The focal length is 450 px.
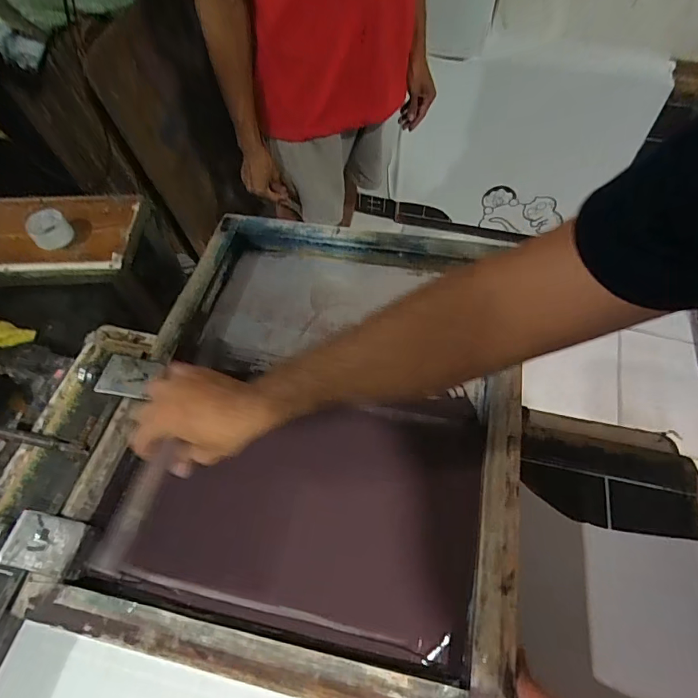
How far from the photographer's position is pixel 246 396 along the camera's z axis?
409 mm

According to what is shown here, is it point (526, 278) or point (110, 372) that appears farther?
point (110, 372)

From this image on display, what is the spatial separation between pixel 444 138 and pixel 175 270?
915 mm

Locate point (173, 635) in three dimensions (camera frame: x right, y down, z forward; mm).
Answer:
(-163, 265, 414)

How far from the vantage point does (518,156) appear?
146.1cm

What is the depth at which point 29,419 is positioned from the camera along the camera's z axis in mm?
625

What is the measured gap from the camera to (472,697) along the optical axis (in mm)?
378

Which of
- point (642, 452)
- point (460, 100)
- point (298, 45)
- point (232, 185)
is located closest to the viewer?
point (642, 452)

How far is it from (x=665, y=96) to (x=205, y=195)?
1436 millimetres

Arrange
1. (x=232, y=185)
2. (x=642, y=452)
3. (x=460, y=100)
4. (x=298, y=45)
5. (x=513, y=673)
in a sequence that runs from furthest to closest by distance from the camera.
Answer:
(x=232, y=185), (x=460, y=100), (x=298, y=45), (x=642, y=452), (x=513, y=673)

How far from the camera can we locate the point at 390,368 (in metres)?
0.35

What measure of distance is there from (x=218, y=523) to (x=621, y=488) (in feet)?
1.54

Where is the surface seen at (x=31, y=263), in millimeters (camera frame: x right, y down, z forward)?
(-688, -185, 971)

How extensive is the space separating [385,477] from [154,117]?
123.2cm

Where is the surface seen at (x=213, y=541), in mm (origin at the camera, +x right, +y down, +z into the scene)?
(-155, 219, 510)

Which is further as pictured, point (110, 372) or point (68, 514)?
point (110, 372)

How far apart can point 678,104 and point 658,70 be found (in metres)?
0.12

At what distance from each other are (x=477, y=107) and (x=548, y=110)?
22.1 centimetres

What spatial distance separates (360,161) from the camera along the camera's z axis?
3.576 feet

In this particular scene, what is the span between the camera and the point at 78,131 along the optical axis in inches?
50.92

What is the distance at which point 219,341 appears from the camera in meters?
0.62

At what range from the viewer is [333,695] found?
38.4 cm

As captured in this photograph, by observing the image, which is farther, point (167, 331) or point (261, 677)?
point (167, 331)
